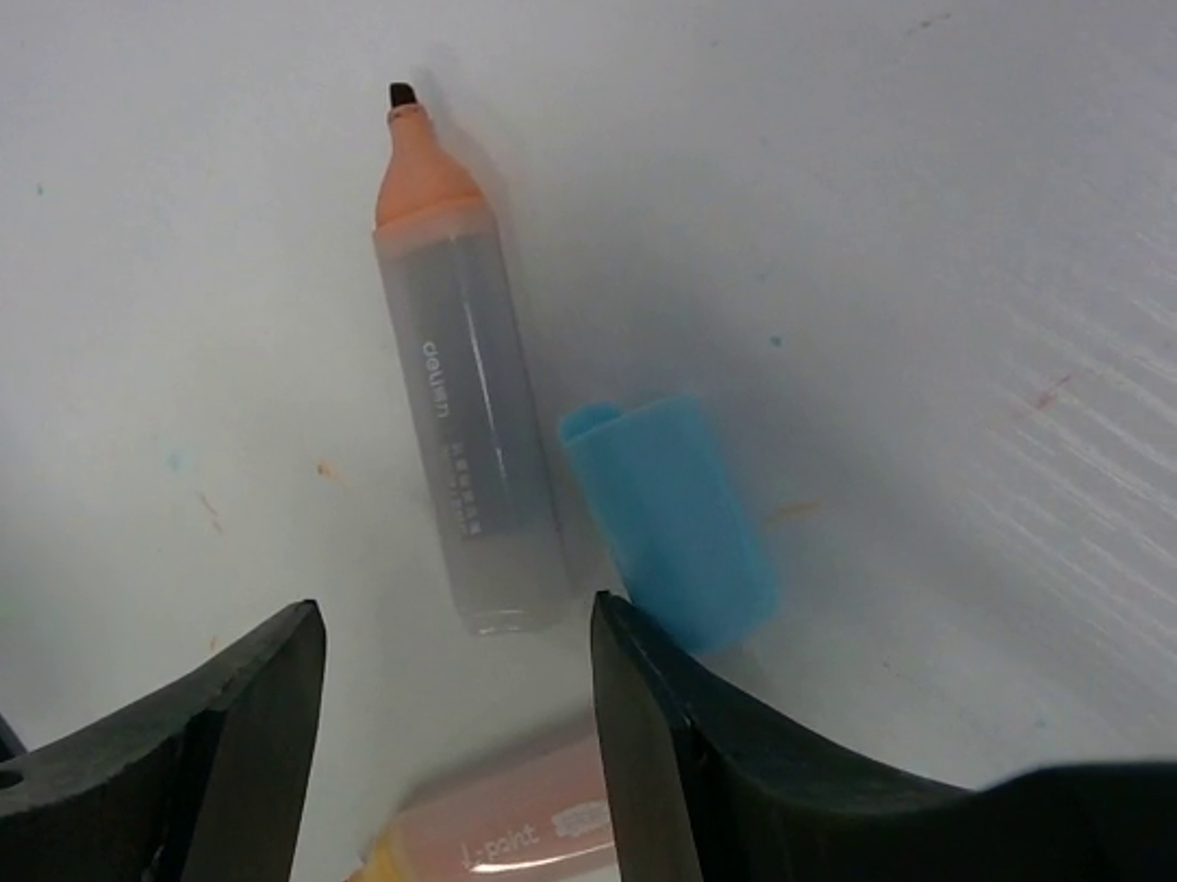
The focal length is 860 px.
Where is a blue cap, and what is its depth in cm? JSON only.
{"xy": [672, 522], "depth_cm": 13.4}
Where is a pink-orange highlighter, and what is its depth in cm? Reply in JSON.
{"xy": [496, 843], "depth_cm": 16.9}
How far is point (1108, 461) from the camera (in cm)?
11.5
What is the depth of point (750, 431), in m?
0.14
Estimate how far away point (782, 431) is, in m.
0.14
